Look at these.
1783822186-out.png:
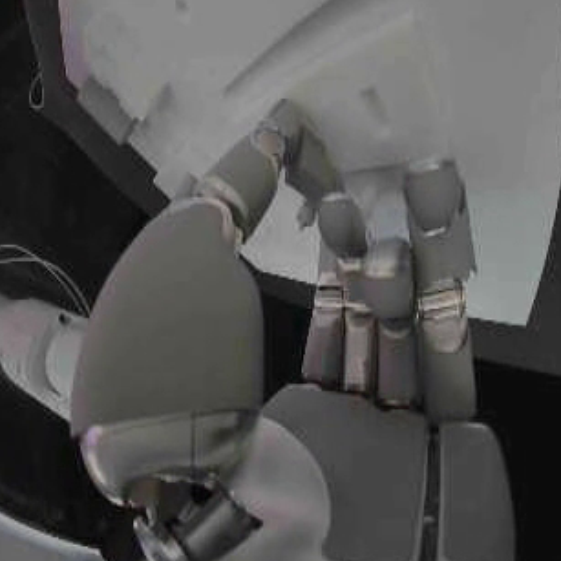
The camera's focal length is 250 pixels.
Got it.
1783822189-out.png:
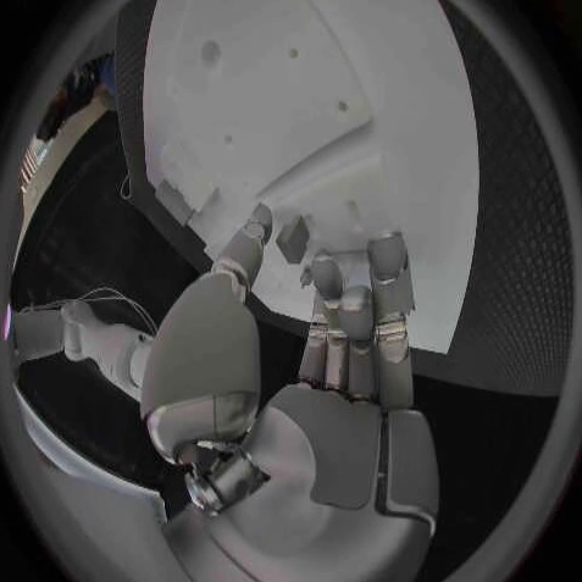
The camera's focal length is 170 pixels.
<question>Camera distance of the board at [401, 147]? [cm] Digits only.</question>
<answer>6.0</answer>
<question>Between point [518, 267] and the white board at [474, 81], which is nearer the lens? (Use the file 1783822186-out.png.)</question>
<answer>white board at [474, 81]</answer>
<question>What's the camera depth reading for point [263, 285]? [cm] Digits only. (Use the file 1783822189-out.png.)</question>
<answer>30.2</answer>
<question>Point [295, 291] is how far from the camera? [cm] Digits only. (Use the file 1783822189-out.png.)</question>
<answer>26.0</answer>
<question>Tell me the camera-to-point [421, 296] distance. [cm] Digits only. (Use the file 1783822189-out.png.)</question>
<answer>12.3</answer>
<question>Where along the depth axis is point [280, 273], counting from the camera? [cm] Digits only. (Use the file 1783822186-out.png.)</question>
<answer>38.4</answer>
